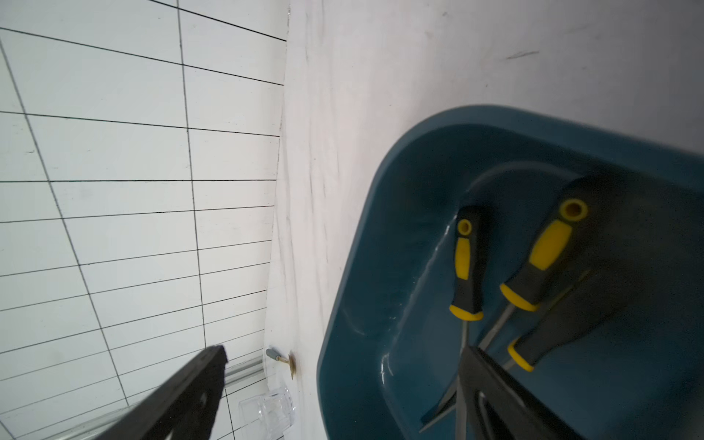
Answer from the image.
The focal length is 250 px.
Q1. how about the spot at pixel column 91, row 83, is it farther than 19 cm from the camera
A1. Yes.

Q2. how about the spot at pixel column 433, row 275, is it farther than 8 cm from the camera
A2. Yes.

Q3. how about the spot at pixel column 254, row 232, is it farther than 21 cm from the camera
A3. Yes.

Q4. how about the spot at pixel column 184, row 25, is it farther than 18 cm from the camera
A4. Yes.

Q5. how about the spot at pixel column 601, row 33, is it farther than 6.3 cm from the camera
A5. Yes.

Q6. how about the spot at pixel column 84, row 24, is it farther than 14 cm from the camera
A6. Yes.

